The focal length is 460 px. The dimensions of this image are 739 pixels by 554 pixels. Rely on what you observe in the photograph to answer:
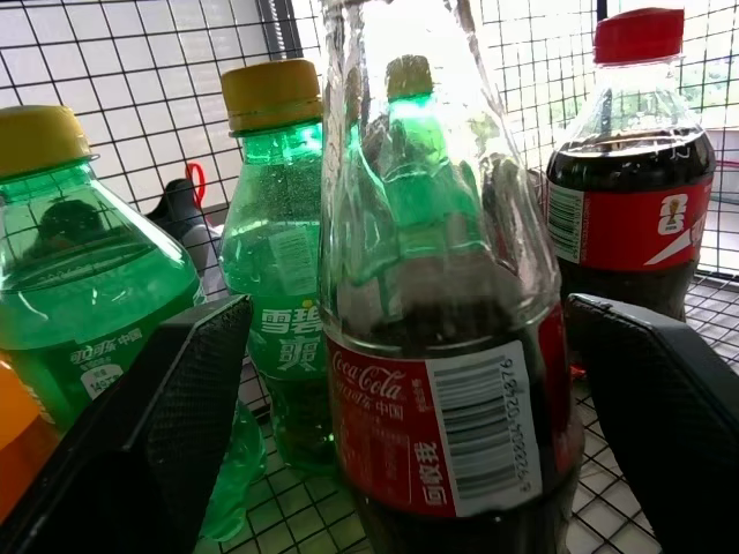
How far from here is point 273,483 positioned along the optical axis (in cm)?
19.4

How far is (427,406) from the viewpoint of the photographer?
0.077 metres

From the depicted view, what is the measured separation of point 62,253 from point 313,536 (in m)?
0.127

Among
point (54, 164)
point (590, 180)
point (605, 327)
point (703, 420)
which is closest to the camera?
point (703, 420)

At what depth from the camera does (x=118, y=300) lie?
0.409 ft

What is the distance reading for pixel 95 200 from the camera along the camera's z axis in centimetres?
13.3

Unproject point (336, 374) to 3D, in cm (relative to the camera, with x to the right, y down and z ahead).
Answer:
(-0.6, 1.9, 8.9)

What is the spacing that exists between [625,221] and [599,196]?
0.013 meters

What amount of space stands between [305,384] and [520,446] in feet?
0.317

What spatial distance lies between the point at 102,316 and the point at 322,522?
4.34 inches

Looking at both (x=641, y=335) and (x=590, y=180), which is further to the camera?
(x=590, y=180)

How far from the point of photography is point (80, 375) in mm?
121

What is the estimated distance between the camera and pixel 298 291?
146 millimetres

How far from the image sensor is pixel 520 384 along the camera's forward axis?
0.076 metres

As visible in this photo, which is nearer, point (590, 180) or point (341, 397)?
point (341, 397)

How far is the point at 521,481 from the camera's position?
7.8cm

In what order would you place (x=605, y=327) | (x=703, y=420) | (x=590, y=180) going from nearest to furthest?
(x=703, y=420) → (x=605, y=327) → (x=590, y=180)

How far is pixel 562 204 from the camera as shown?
0.622 ft

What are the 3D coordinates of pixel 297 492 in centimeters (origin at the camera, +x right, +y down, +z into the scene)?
(-3.0, 8.8, 18.7)

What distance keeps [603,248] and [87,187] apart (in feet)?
0.590

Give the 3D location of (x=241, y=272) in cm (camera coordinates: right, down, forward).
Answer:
(-4.2, -0.2, 15.0)

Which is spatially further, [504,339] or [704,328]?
[704,328]

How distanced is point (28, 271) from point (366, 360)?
3.91 inches
